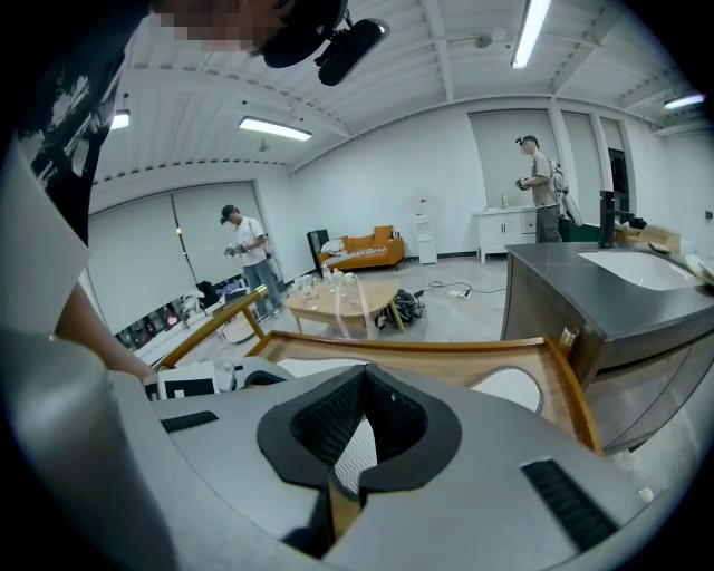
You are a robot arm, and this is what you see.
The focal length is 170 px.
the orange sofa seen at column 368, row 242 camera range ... 329.6 centimetres.
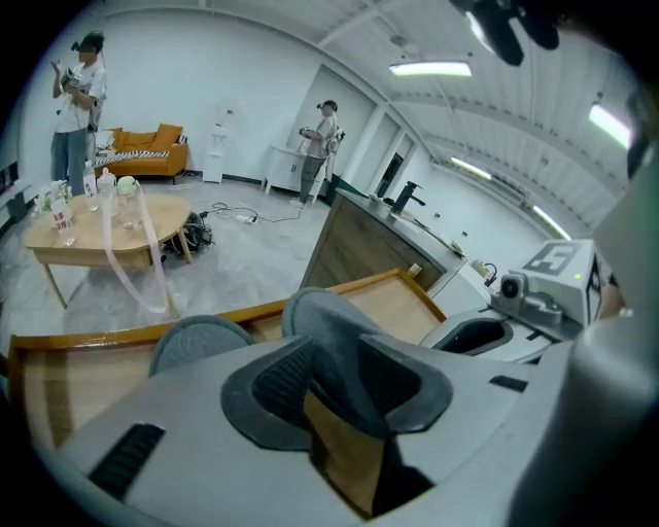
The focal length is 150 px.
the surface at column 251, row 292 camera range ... 90.2 centimetres.
